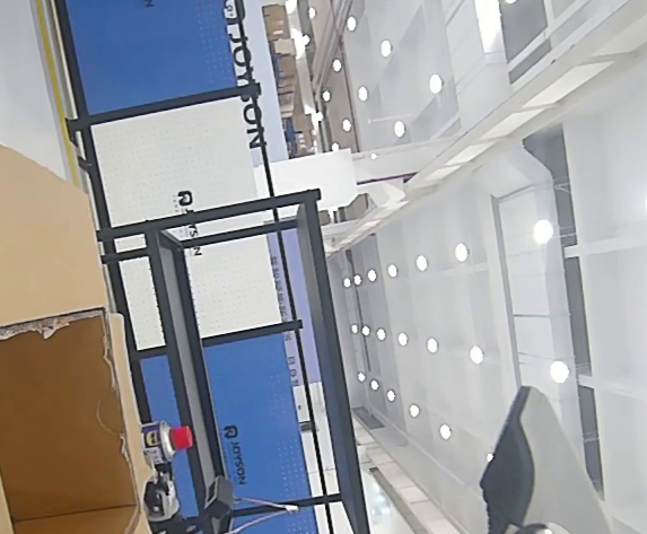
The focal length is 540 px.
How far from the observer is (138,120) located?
3371mm

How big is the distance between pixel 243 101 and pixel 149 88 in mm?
573

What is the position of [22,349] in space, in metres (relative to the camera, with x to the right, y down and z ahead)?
(-0.326, 0.084, 0.545)

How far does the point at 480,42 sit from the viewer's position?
5.579 metres

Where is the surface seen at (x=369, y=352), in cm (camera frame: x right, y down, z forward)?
(60.6, 111.7, 712.2)

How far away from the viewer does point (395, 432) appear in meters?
7.081

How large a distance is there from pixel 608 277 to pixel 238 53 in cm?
367.1

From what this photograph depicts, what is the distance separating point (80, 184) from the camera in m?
3.317

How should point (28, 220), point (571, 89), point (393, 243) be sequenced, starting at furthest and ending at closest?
1. point (393, 243)
2. point (571, 89)
3. point (28, 220)

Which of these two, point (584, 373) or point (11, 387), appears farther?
point (584, 373)

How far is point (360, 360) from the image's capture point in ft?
23.311

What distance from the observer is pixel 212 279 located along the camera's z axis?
132.75 inches

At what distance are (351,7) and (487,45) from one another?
2081 mm

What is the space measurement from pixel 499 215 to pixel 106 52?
164.30 inches

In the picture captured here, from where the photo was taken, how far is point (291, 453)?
10.973 ft

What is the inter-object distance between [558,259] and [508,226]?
2.157ft

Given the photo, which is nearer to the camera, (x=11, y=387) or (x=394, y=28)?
(x=11, y=387)

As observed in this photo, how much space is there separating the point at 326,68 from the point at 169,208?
4242 millimetres

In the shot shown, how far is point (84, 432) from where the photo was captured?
54.9cm

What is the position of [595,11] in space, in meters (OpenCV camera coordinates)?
(2.066, -1.925, 4.709)

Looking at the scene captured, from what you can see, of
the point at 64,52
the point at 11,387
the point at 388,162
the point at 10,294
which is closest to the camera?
the point at 10,294

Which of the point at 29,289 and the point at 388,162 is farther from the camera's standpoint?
the point at 388,162

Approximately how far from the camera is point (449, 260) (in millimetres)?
6729
